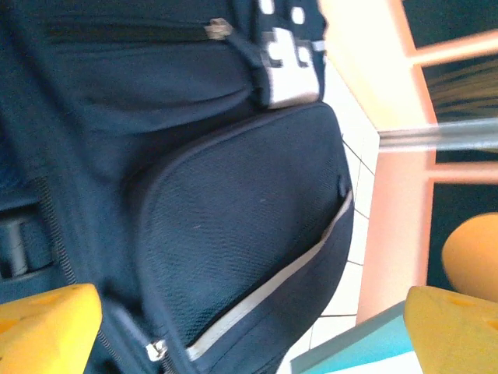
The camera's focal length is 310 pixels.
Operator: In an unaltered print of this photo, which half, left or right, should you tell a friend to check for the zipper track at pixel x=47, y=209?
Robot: left
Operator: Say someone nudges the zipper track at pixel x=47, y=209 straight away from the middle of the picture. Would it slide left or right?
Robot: left
